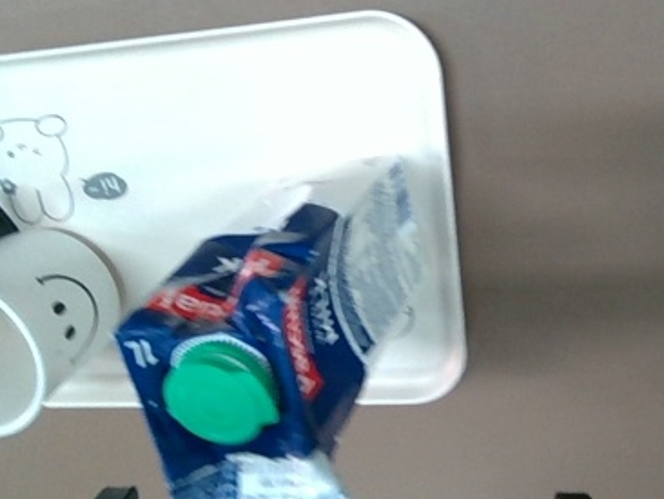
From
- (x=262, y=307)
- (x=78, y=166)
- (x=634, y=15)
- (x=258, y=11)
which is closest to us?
(x=262, y=307)

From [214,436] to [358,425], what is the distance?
238 millimetres

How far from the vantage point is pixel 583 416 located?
398 millimetres

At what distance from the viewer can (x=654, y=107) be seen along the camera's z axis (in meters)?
0.332

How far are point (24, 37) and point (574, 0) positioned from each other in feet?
0.964

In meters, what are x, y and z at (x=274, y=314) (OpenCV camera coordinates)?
(-0.016, 0.019, 0.205)

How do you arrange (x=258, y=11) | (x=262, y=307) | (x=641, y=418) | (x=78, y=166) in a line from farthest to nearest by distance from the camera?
(x=78, y=166), (x=641, y=418), (x=258, y=11), (x=262, y=307)

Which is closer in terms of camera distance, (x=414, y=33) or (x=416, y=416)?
(x=414, y=33)

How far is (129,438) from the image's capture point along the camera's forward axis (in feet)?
1.591

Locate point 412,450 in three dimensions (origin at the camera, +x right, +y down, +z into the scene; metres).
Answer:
(0.051, 0.126, 0.434)

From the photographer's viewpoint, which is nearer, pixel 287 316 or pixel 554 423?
pixel 287 316

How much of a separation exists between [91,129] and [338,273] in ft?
0.715

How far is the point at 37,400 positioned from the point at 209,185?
5.62 inches

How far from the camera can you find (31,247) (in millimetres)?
407

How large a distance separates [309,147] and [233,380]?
20.1cm

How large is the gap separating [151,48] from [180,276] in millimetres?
181

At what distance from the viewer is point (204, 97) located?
0.386 m

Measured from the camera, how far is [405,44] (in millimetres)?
348

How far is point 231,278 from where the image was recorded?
9.85 inches

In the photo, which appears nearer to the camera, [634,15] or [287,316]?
[287,316]

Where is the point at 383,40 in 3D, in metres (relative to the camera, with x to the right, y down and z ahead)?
(0.026, -0.104, 0.351)

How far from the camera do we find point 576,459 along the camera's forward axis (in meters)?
0.409

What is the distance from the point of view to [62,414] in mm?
492
